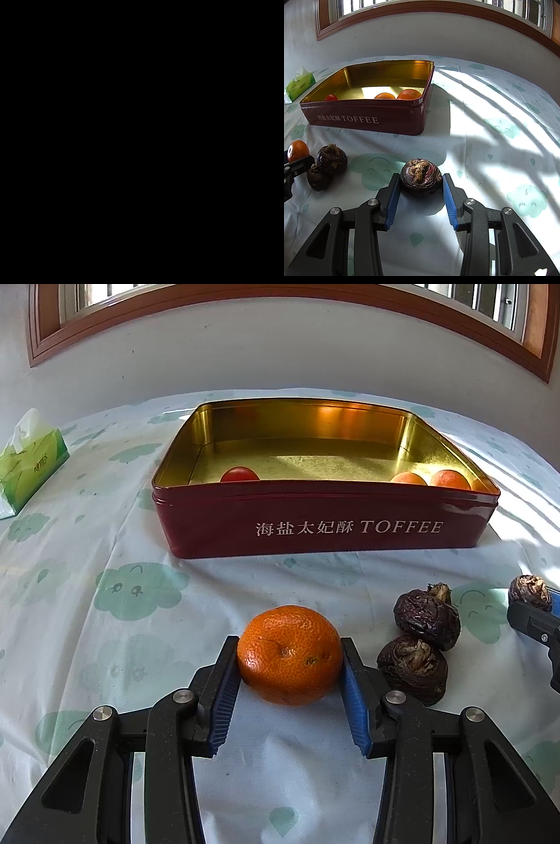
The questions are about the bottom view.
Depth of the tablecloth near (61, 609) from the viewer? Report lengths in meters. Approximately 0.137 m.
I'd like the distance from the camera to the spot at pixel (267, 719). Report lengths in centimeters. Roughly 10.5 cm from the viewpoint.
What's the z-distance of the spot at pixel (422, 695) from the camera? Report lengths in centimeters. Approximately 9.6 cm.
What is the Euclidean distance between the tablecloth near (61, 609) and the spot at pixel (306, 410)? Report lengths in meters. It comes to 0.286 m.
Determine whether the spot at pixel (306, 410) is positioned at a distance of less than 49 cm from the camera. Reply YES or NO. YES
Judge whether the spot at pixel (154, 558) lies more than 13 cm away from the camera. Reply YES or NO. YES
